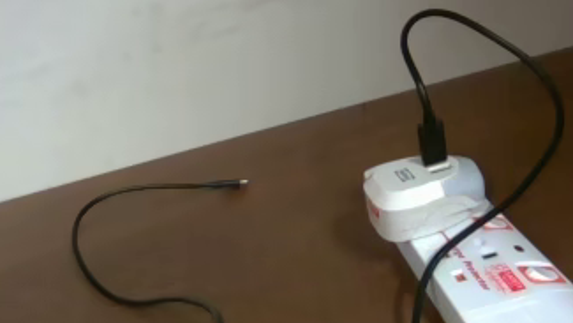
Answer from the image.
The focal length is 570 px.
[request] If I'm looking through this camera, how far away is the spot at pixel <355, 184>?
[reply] around 492 millimetres
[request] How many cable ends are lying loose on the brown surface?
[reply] One
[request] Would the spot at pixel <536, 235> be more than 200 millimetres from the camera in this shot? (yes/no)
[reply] yes
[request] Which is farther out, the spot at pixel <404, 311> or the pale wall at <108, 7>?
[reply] the pale wall at <108, 7>
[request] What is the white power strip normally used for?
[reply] Powering several electrical devices
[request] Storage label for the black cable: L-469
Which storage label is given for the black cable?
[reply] The black cable's storage label is L-469.
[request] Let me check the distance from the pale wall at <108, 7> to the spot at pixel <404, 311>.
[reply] around 396 millimetres
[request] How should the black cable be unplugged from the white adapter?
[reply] Grip the plug, not the cord
